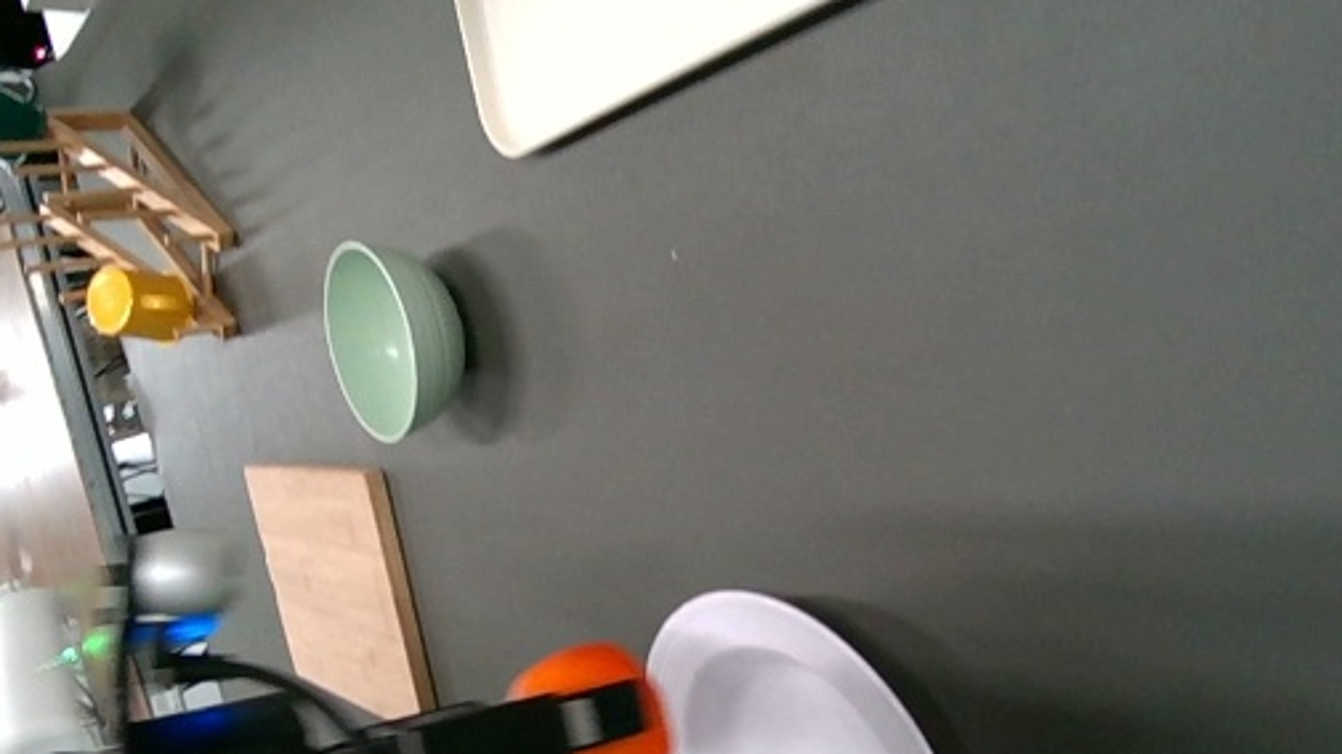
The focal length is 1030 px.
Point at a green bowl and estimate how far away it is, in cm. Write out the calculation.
Location: (391, 388)
Edges: (394, 250), (394, 442)
Size in pixels = 442 − 250 = 192 px
Physical size ≈ 13.0 cm
Depth = focal length × physical size / size in pixels = 1030 × 13.0 / 192 = 69.7 cm
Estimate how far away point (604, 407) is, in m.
0.599
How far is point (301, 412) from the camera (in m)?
0.963
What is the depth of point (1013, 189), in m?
0.375
